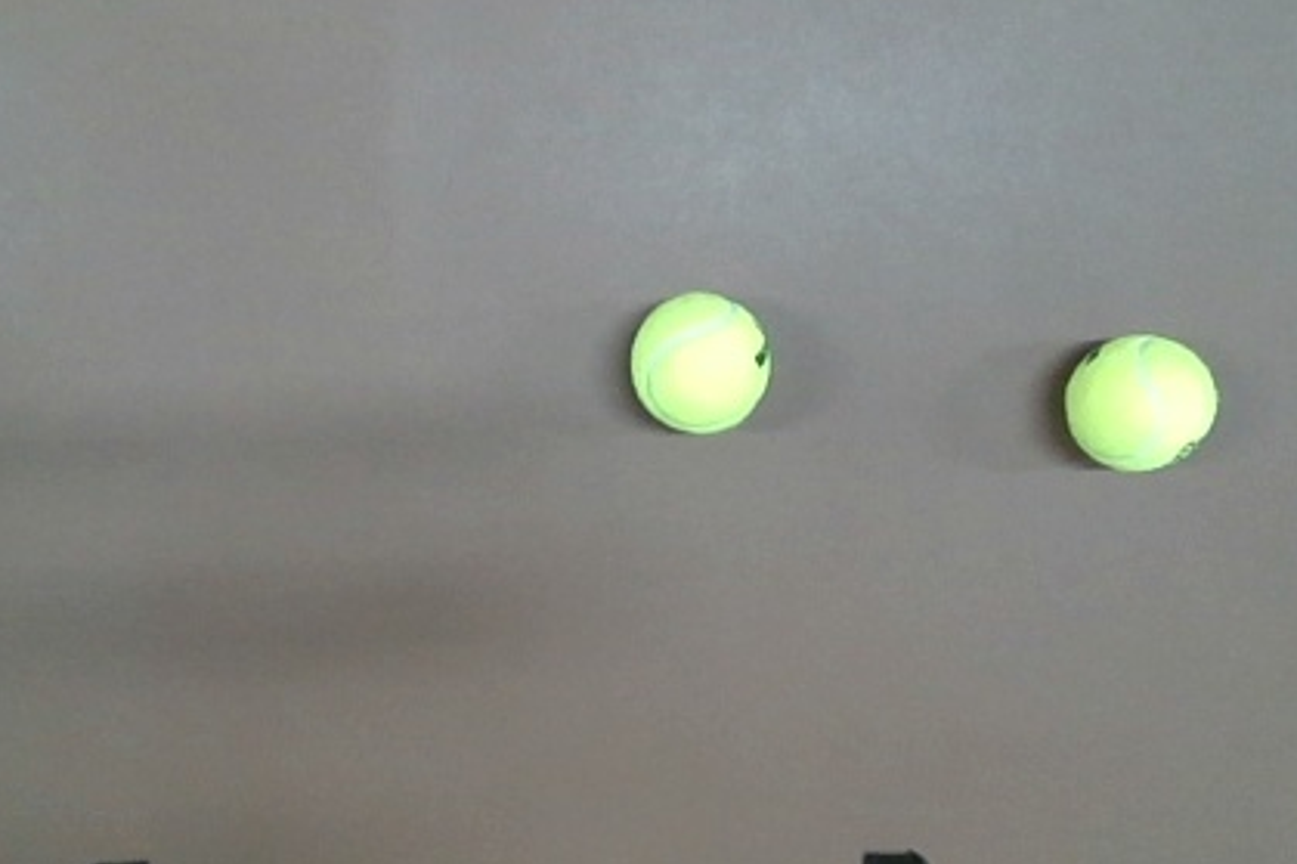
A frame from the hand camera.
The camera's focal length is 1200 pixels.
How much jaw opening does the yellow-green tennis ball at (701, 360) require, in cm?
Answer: The yellow-green tennis ball at (701, 360): about 6.4 cm.
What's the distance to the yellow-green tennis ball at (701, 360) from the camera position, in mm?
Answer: About 554 mm from the camera.
